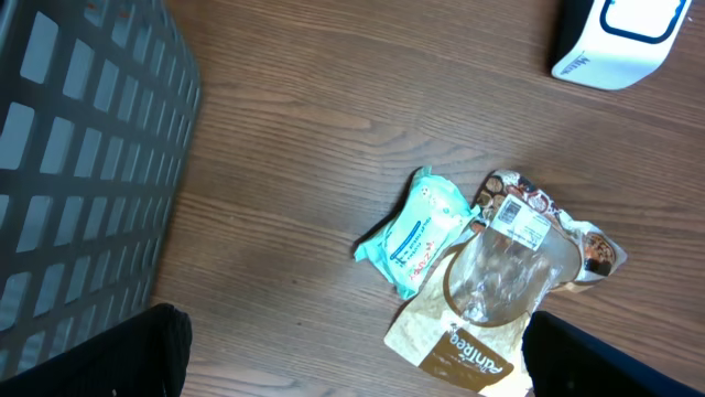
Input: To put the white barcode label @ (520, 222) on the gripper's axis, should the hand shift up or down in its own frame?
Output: down
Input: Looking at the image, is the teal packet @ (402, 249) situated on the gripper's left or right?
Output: right
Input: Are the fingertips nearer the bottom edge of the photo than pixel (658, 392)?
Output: no
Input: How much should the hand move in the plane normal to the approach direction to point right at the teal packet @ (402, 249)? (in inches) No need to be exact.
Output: 2 in to the right, then 5 in down
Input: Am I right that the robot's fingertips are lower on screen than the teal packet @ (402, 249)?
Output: yes
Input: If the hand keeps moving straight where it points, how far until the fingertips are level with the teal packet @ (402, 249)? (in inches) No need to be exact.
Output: 9 in
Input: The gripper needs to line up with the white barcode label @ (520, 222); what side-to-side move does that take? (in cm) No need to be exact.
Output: 17 cm to the right
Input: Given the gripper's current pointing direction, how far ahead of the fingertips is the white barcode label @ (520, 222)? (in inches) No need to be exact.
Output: 10 in
